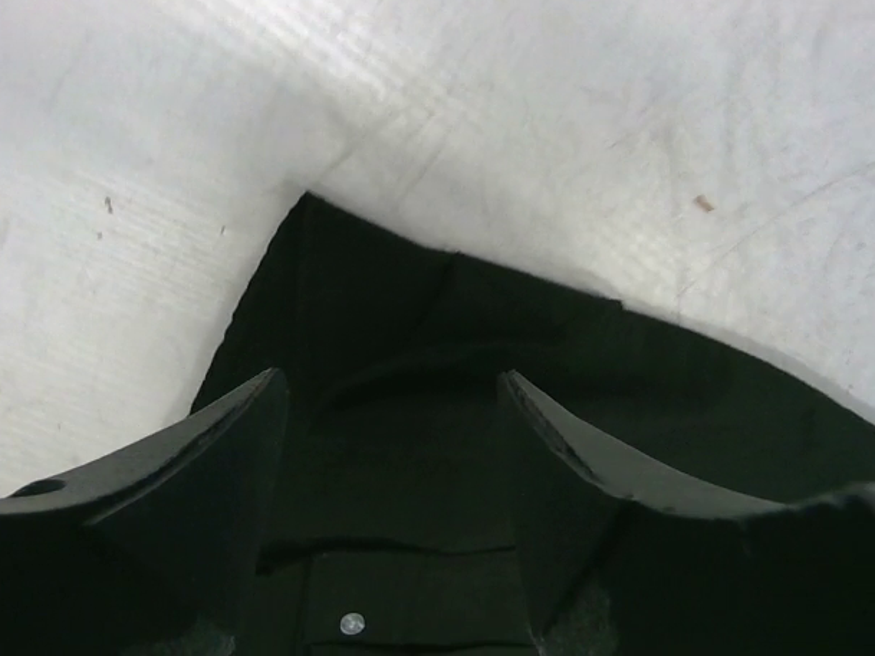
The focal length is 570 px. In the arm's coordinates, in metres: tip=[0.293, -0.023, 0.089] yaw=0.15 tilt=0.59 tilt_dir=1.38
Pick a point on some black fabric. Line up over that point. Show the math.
Black fabric: pixel (391, 333)
Where the gripper would land: (360, 300)
Error right in the image ≈ 0.013 m
Error up in the image ≈ -0.015 m
Image right, in the arm's axes = (cos(yaw), sin(yaw)) = (cos(0.15), sin(0.15)) = (0.989, 0.149)
Image up, in the arm's axes = (-sin(yaw), cos(yaw)) = (-0.149, 0.989)
Move = error right × image right + error up × image up = 0.013 × (0.989, 0.149) + (-0.015) × (-0.149, 0.989) = (0.015, -0.013) m
Target = tip + move = (0.293, -0.023) + (0.015, -0.013) = (0.308, -0.036) m
Length of the move = √(0.015² + (-0.013)²) = 0.01985 m
Lined up before moving (within 0.02 m)? 0.01985 < 0.02, so yes
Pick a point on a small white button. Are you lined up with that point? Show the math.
Small white button: pixel (352, 623)
Where the gripper would land: (360, 300)
Error right in the image ≈ -0.008 m
Error up in the image ≈ -0.166 m
Image right, in the arm's axes = (cos(yaw), sin(yaw)) = (cos(0.15), sin(0.15)) = (0.989, 0.149)
Image up, in the arm's axes = (-sin(yaw), cos(yaw)) = (-0.149, 0.989)
Move = error right × image right + error up × image up = -0.008 × (0.989, 0.149) + (-0.166) × (-0.149, 0.989) = (0.017, -0.165) m
Target = tip + move = (0.293, -0.023) + (0.017, -0.165) = (0.310, -0.188) m
Length of the move = √(0.017² + (-0.165)²) = 0.166 m
Lined up (within 0.02 m)? 0.166 ≥ 0.02, so no
